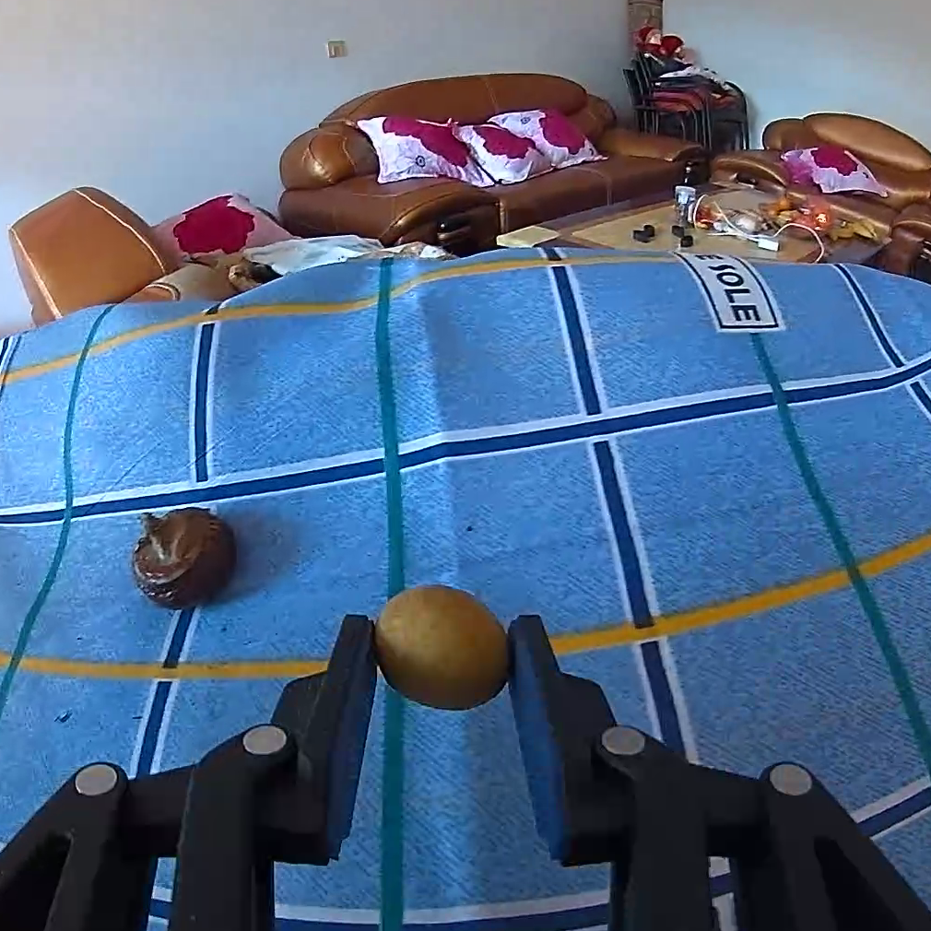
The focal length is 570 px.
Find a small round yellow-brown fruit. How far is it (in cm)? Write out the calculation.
Location: (440, 646)
Edge pixels: (376, 648), (508, 648)
Size in the image = 508 - 376 = 132 px
Physical size ≈ 2.6 cm
Distance from the camera = focal length × physical size / size in the image = 570 × 2.6 / 132 = 11.2 cm
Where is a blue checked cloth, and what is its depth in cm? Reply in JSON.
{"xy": [616, 497], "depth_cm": 19.1}
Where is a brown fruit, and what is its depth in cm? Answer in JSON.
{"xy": [185, 557], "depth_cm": 18.3}
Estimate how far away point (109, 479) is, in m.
0.222
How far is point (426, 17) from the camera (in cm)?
216.8
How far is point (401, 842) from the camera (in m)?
0.123
